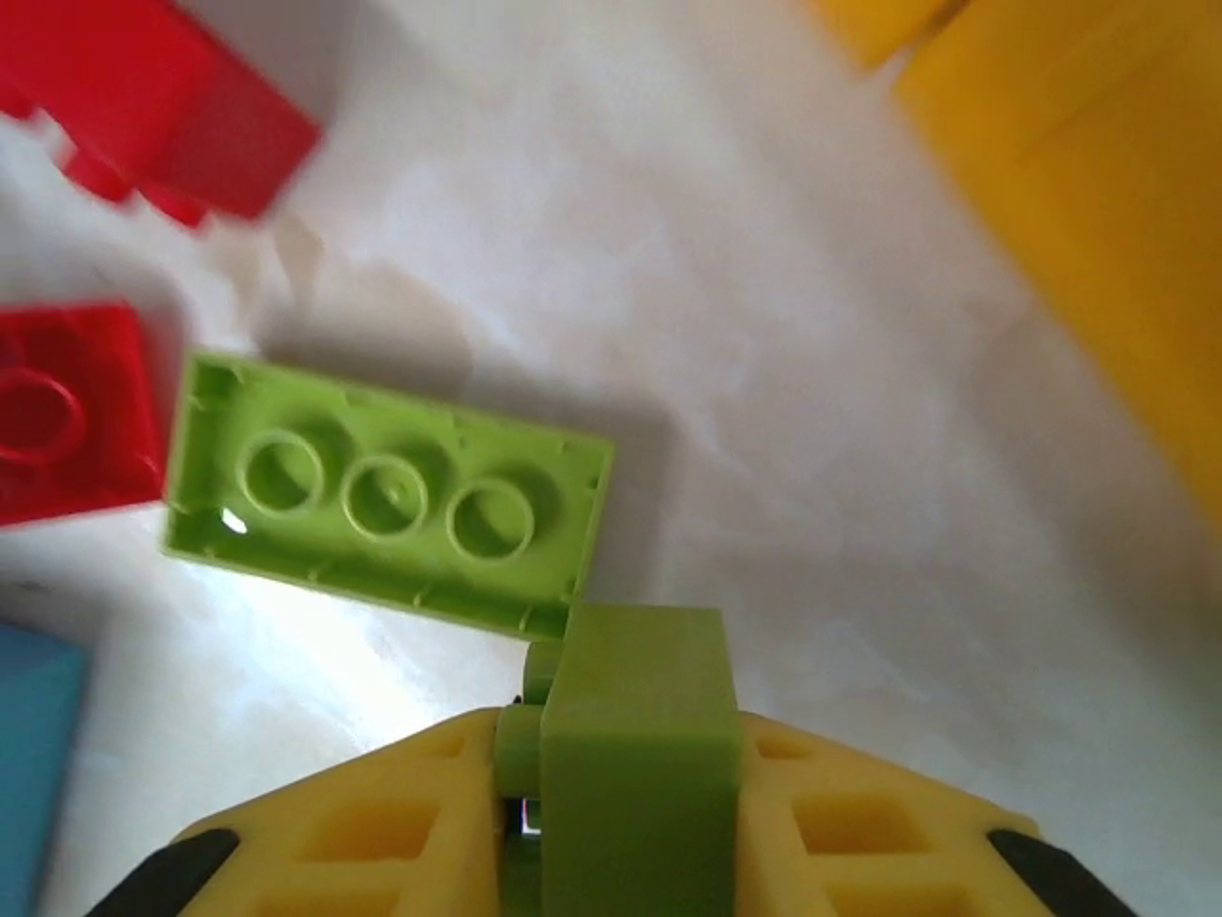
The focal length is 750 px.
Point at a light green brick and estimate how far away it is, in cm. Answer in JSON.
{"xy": [640, 679], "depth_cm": 7.9}
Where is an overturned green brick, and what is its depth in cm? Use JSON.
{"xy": [392, 501], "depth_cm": 11.8}
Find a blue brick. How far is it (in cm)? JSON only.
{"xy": [29, 746], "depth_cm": 12.1}
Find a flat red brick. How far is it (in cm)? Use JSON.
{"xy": [67, 411], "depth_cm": 11.3}
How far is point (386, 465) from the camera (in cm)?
11.6
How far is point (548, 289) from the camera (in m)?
0.119
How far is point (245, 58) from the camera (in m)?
0.117
